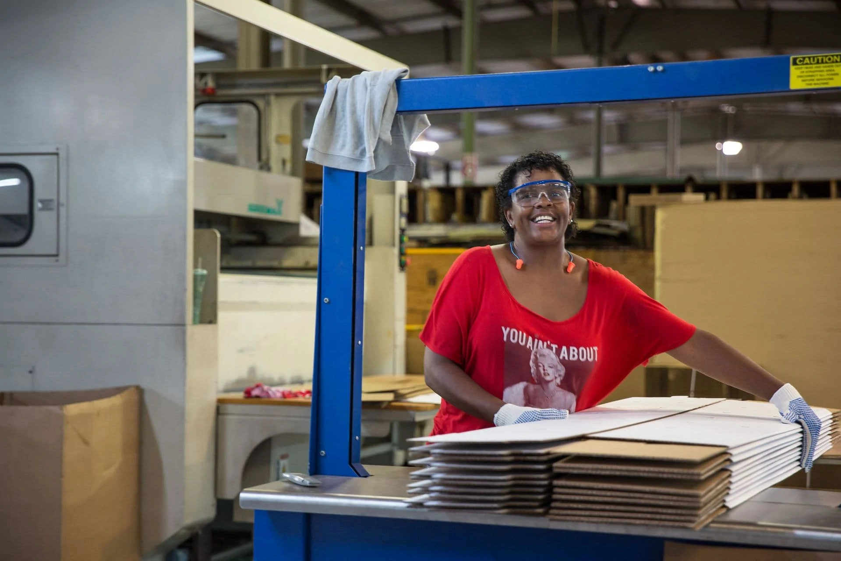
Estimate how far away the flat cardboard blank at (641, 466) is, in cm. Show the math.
Endpoints: (553, 470), (726, 466)
True size ≈ 31.9 cm
Size in pixels = sqrt((726 - 553)^2 + (470 - 466)^2) = 173 px
Focal length ≈ 890 px
Depth = focal length * true size / size in pixels = 890 * 31.9 / 173 = 164.1 cm
